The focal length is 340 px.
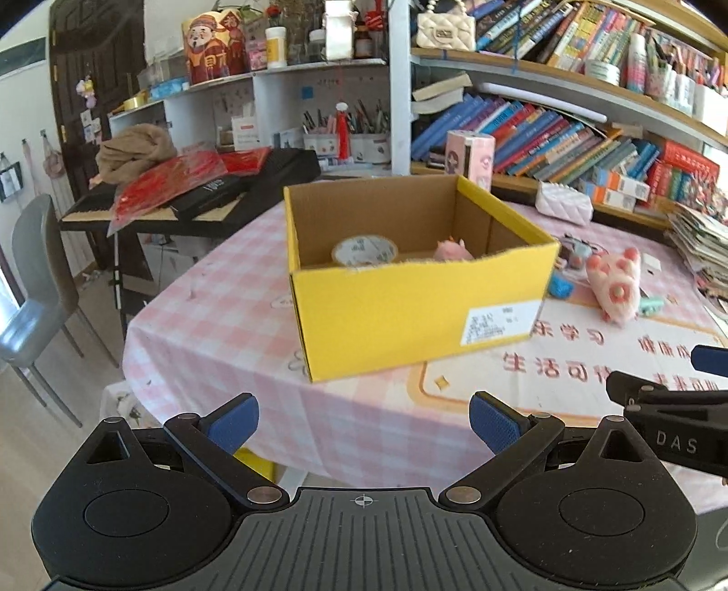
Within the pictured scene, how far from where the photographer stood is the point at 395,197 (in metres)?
0.427

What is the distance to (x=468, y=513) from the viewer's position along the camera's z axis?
5.5 centimetres

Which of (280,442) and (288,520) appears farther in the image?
(280,442)

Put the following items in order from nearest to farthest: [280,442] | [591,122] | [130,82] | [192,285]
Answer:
[280,442]
[192,285]
[591,122]
[130,82]

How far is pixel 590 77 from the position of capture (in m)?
0.459

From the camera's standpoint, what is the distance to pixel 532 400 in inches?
10.93

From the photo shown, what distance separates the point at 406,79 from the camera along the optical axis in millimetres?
591

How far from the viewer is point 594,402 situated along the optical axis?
267 mm

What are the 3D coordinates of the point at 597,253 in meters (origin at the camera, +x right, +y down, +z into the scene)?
(0.416, -0.108, 0.502)

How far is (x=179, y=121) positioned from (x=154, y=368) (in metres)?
0.951

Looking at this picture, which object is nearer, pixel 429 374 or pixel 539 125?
pixel 429 374

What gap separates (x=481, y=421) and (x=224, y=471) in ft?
0.317

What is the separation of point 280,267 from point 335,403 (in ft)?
0.774

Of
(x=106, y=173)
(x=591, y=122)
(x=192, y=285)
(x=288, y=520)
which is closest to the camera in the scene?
(x=288, y=520)

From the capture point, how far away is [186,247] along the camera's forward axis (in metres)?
1.150

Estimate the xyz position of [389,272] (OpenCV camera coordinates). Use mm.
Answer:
(17, -29, 242)

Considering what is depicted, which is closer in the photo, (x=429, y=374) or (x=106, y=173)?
(x=429, y=374)

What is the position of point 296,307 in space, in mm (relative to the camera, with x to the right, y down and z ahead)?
(-51, -5, 245)

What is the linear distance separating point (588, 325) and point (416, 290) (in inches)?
10.10

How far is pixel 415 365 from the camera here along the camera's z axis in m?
0.316

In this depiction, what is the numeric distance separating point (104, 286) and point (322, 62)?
6.780 ft

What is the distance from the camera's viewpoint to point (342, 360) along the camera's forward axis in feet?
0.952

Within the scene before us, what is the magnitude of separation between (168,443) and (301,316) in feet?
0.573
